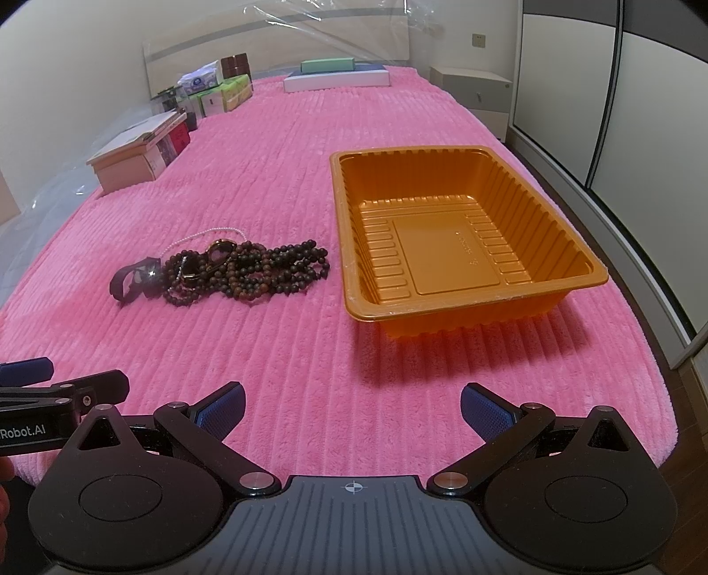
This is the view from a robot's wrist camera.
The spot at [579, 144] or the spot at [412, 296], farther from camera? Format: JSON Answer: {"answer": "spot at [579, 144]"}
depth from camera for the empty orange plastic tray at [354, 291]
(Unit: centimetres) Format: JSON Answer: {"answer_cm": 21.5}
